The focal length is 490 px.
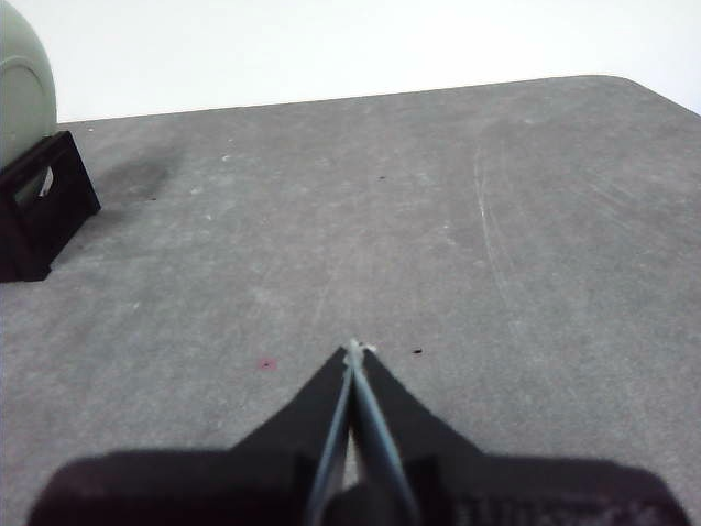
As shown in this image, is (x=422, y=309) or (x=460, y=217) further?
(x=460, y=217)

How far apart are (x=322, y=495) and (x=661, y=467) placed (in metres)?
0.206

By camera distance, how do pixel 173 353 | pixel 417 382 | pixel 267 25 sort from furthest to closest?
pixel 267 25 > pixel 173 353 > pixel 417 382

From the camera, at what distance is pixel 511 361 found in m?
0.280

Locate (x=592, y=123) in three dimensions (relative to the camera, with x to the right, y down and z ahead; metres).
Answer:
(0.277, -0.160, 0.566)

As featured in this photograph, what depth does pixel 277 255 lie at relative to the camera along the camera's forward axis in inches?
15.39

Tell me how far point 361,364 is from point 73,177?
16.72 inches

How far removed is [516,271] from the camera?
1.145ft

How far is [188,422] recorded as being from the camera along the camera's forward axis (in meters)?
0.264

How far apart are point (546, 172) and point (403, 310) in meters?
0.245

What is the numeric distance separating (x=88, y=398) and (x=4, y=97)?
23.5 cm

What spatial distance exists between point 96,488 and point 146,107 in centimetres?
76.6

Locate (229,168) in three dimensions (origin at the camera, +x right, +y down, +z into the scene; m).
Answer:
(-0.132, -0.103, 0.544)

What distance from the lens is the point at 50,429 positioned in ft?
0.876

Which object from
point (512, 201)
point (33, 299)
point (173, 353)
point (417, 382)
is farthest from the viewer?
point (512, 201)

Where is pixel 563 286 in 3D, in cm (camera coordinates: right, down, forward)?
(14.3, 1.6, 33.0)

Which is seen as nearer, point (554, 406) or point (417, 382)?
point (554, 406)

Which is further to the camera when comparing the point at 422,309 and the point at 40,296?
the point at 40,296

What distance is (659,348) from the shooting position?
0.278 meters

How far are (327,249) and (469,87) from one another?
0.459m

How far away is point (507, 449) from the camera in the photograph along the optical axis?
23.5cm

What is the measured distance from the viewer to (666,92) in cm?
73.0

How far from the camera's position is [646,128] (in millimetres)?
543
